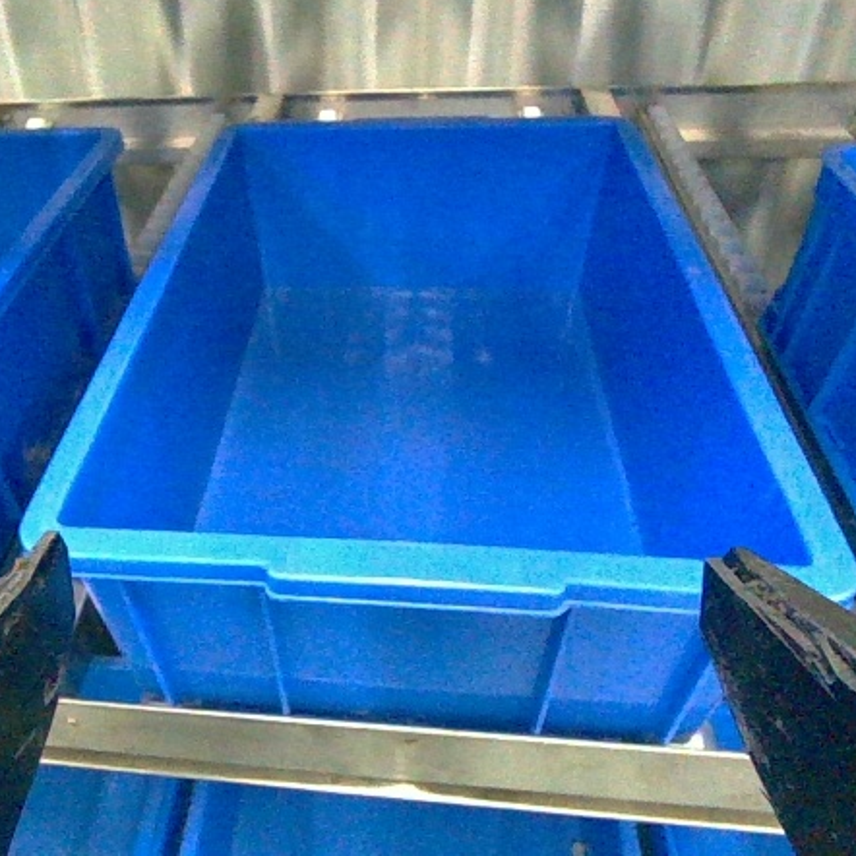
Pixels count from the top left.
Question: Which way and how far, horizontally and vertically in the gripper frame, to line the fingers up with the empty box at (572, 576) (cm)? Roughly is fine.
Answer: Right: 9 cm / down: 14 cm.

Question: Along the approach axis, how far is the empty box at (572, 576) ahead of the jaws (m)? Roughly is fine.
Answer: 0.16 m.

